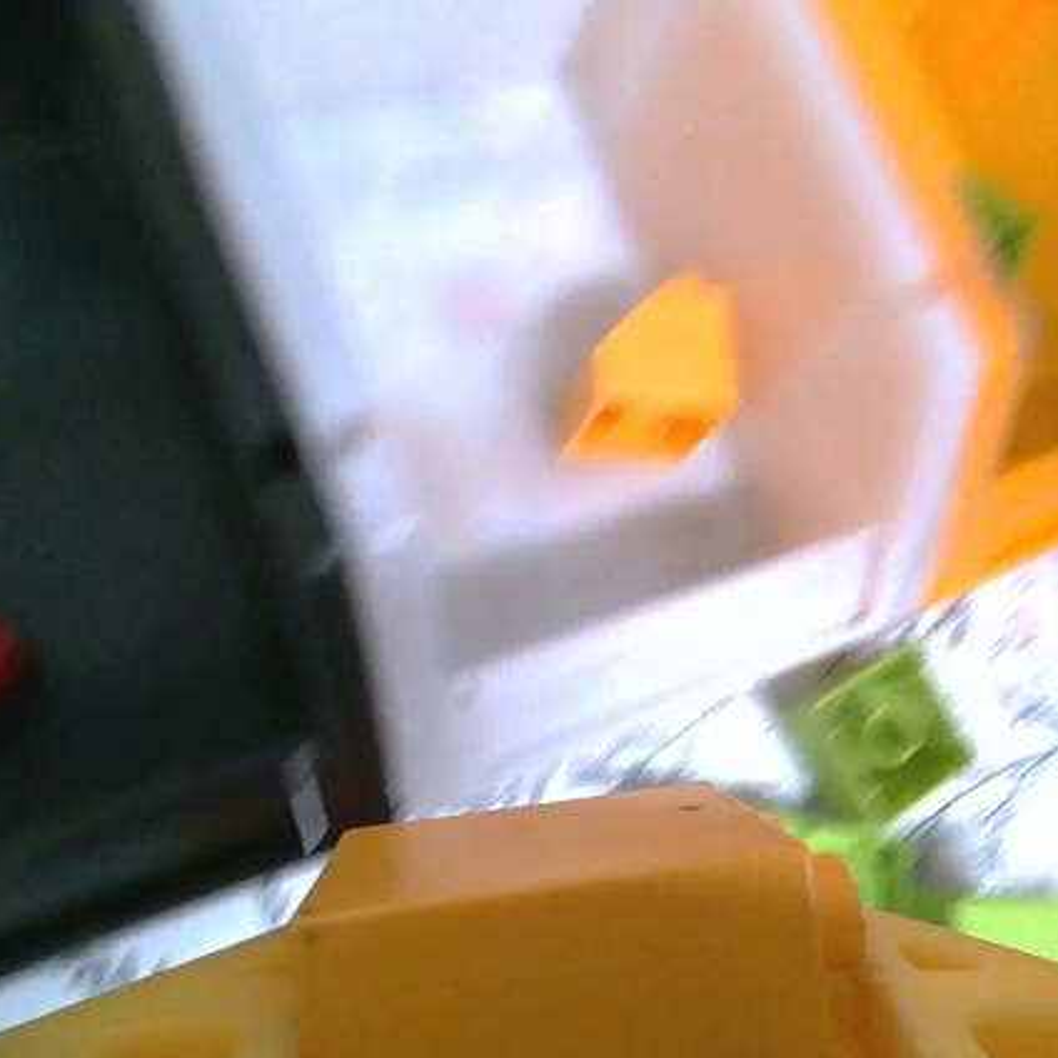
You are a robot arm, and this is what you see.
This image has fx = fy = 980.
The orange lego seen at (655, 393) stays where it is. Does the white bin seen at (447, 185) need to move up or down in the image to get there?
down
Which horizontal direction does the white bin seen at (447, 185) take toward the orange lego seen at (655, 393) in this image, right or left?
right
Would a finger opening of 6 centimetres be too small for the orange lego seen at (655, 393)?
no
